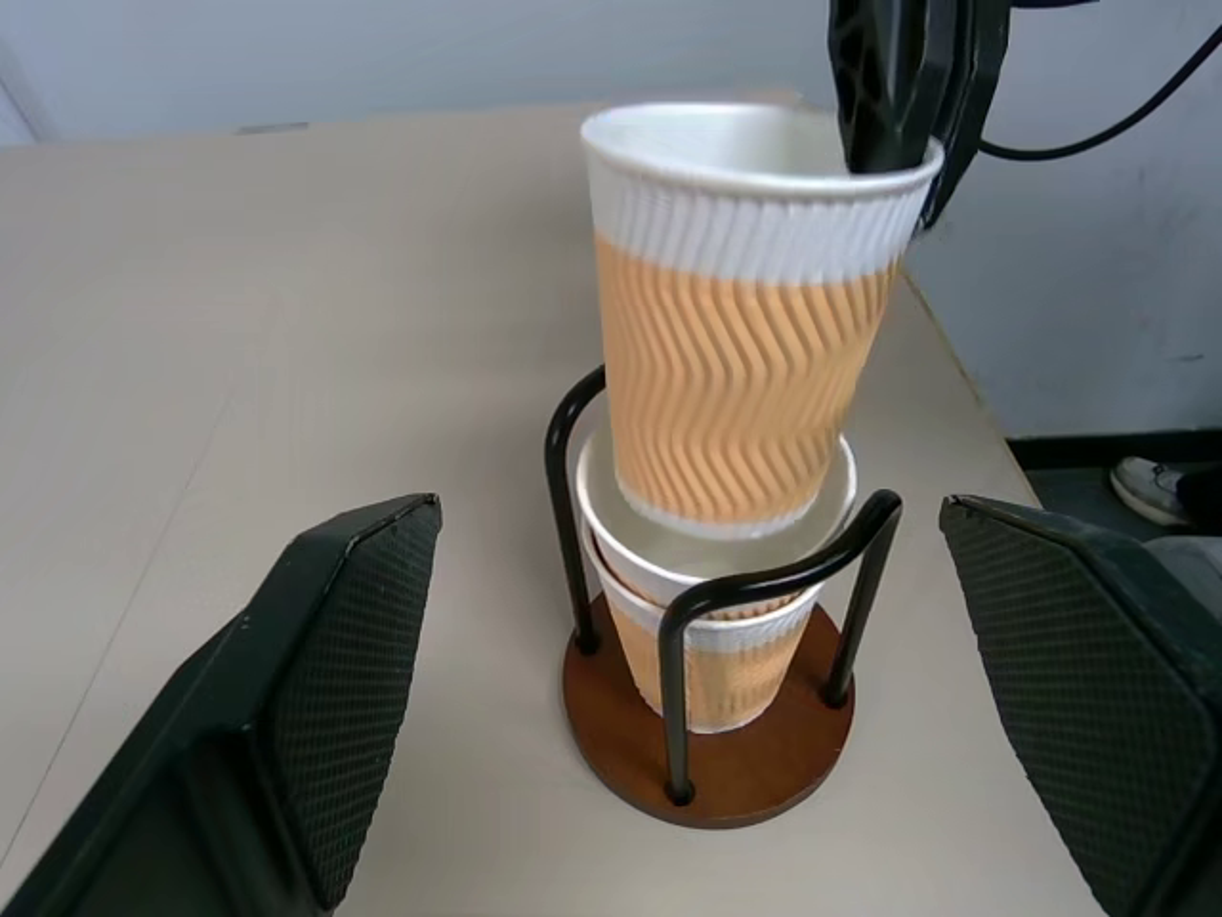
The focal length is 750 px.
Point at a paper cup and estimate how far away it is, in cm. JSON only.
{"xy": [749, 256], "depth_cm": 13.0}
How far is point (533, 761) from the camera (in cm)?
26.2
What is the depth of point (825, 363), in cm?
14.8
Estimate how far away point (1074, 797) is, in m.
0.075
